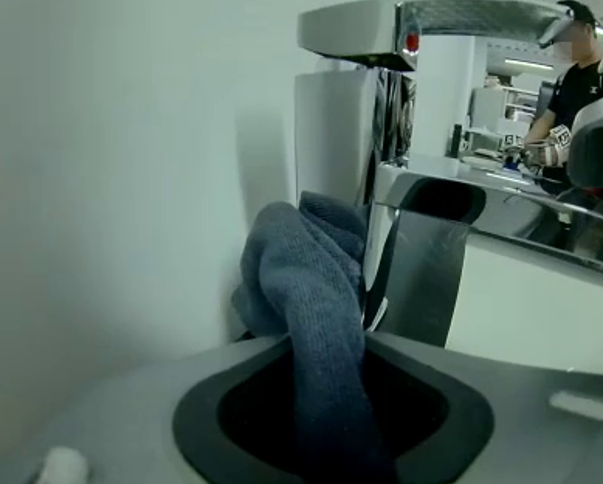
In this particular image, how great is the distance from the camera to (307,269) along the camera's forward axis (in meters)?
0.101

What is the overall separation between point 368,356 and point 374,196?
0.068 meters

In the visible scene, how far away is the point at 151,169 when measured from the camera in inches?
3.55

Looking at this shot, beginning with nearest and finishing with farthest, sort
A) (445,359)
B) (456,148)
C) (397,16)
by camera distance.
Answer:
(397,16) → (445,359) → (456,148)

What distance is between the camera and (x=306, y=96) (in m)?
0.093

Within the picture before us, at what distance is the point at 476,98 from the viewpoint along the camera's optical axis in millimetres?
2732

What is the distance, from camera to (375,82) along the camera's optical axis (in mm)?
82

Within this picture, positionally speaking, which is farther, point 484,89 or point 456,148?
point 484,89

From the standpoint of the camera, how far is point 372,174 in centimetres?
9.6

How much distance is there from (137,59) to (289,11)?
105mm

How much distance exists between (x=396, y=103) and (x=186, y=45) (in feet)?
0.322

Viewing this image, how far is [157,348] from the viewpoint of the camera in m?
0.115

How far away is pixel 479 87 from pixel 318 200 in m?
4.795

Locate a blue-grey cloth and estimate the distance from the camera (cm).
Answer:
(317, 309), 9.3 cm

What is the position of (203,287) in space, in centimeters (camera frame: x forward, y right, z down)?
(13.2, -5.7, 2.7)

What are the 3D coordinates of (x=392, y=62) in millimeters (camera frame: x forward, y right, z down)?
(69, 33, -67)

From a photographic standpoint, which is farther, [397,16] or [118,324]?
[118,324]

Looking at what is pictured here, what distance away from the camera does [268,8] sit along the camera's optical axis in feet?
0.328
